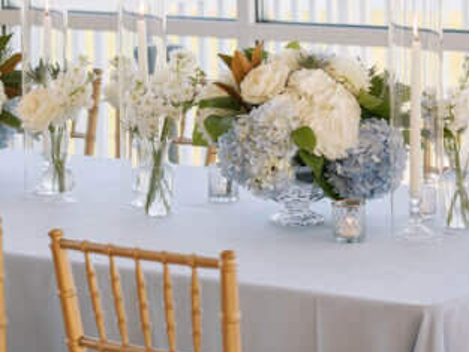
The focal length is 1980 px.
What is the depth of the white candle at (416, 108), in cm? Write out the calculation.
Endpoints: (415, 27), (415, 214)
True size ≈ 35.5 cm
Apparent size = 214 − 27 = 187 px
Depth = focal length × true size ÷ apparent size = 1980 × 35.5 ÷ 187 = 375.9 cm
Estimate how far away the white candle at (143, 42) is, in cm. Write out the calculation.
Endpoints: (142, 1), (145, 73)
True size ≈ 14.6 cm
Apparent size = √((145 − 142)² + (73 − 1)²) = 72 px
Depth = focal length × true size ÷ apparent size = 1980 × 14.6 ÷ 72 = 401.5 cm
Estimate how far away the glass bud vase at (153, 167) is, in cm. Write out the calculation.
Endpoints: (153, 132), (153, 217)
True size ≈ 17.7 cm
Apparent size = 217 − 132 = 85 px
Depth = focal length × true size ÷ apparent size = 1980 × 17.7 ÷ 85 = 412.3 cm
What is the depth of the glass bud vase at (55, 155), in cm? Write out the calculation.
Endpoints: (55, 126), (55, 196)
True size ≈ 15.4 cm
Apparent size = 196 − 126 = 70 px
Depth = focal length × true size ÷ apparent size = 1980 × 15.4 ÷ 70 = 435.6 cm
